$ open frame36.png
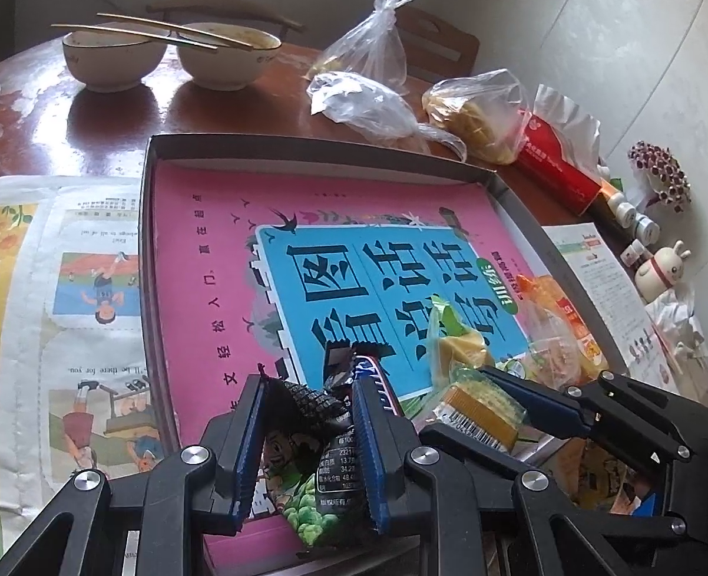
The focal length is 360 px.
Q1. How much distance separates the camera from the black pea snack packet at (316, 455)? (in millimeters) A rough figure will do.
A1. Approx. 113 mm

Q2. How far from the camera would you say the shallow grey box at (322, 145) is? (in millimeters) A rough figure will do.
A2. Approx. 239 mm

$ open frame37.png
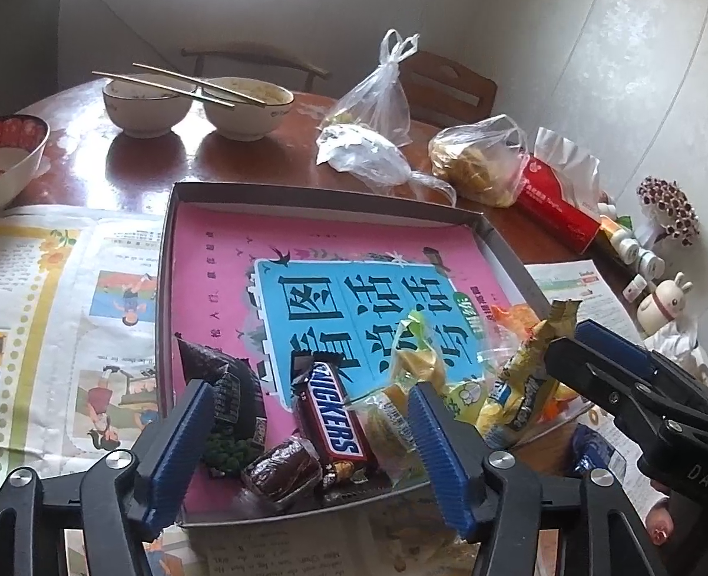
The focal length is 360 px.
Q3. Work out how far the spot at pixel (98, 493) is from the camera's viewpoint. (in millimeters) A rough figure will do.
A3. Approx. 54 mm

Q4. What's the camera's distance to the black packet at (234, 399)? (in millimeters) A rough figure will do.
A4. Approx. 142 mm

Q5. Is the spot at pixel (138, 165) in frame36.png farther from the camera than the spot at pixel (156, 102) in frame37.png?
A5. No

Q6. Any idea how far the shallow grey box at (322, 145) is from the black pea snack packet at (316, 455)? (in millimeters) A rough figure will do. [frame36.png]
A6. Approx. 200 mm

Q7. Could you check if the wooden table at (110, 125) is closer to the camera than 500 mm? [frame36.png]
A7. Yes

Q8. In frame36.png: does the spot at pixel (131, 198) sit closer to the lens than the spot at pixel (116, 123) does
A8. Yes

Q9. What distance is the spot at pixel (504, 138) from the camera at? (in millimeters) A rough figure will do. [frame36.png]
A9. Approx. 440 mm

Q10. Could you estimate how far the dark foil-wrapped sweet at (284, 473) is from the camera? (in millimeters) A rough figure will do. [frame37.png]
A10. Approx. 136 mm

